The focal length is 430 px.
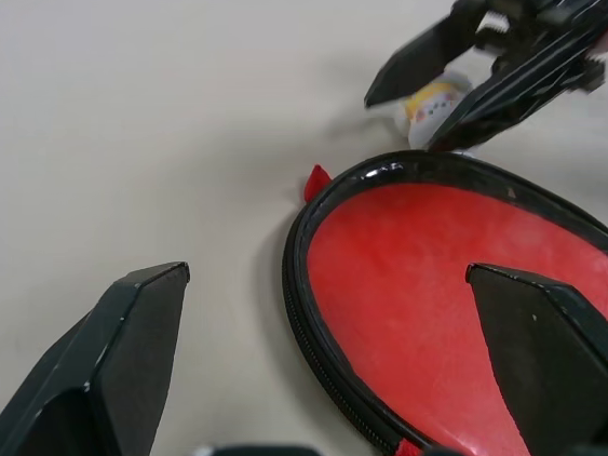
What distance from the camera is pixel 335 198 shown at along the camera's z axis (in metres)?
0.228

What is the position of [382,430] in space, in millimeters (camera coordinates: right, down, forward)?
(28, 74, 151)

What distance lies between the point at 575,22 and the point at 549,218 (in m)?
0.108

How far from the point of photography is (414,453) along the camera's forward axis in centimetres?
14.6

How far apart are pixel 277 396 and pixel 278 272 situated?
0.060m

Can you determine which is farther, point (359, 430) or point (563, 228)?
point (563, 228)

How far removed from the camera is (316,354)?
168 mm

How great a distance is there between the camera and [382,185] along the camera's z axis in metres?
0.246

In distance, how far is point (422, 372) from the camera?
6.86 inches

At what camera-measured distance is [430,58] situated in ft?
0.791

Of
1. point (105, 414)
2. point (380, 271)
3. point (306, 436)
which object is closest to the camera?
point (105, 414)

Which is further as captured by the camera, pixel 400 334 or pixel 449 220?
pixel 449 220

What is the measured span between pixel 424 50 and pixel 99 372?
0.768 ft

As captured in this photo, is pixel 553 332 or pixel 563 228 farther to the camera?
pixel 563 228

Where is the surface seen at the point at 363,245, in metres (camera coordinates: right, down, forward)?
(0.030, 0.009, 0.216)

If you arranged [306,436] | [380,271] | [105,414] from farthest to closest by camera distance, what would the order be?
[380,271] > [306,436] > [105,414]

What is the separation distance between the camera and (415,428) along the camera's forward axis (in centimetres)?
15.3

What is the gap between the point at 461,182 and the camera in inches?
10.05

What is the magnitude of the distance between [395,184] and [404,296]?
0.249ft

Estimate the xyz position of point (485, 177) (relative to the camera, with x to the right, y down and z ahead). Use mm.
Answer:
(107, -30, 254)

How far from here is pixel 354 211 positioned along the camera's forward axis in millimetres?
230

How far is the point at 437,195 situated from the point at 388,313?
9.1 centimetres
